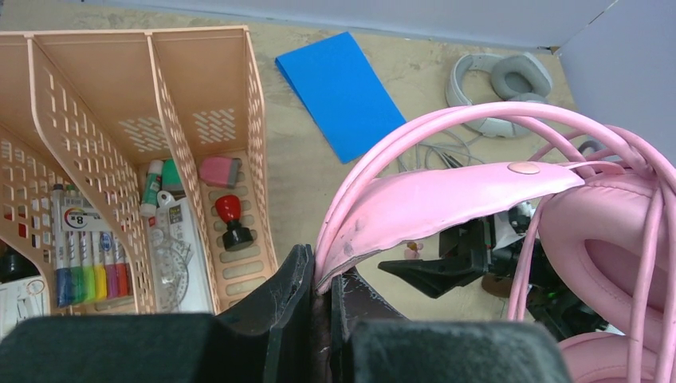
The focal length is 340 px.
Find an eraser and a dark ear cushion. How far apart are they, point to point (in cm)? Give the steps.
Eraser: pixel (219, 167), depth ≈ 51.0 cm
Dark ear cushion: pixel (520, 76), depth ≈ 68.7 cm
Gap in the image plane ≈ 57.7 cm
Depth gap = 68.7 − 51.0 = 17.7 cm
Distance = √(gap in the image plane² + depth gap²) = √(57.7² + 17.7²) = 60.4 cm
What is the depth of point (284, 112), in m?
0.595
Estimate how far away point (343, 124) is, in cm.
61.2
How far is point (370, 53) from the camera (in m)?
0.683
